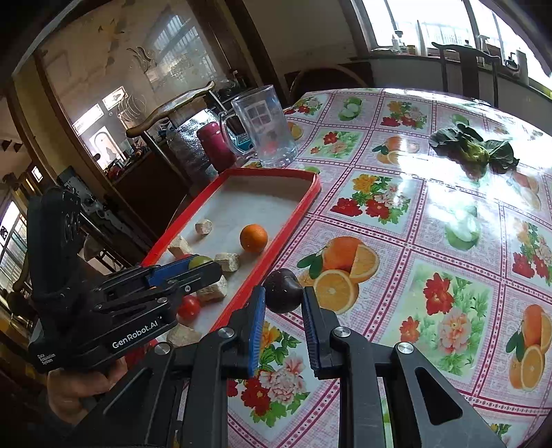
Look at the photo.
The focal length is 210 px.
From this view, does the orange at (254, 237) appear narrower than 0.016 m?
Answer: No
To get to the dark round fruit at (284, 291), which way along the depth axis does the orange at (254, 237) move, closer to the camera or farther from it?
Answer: closer
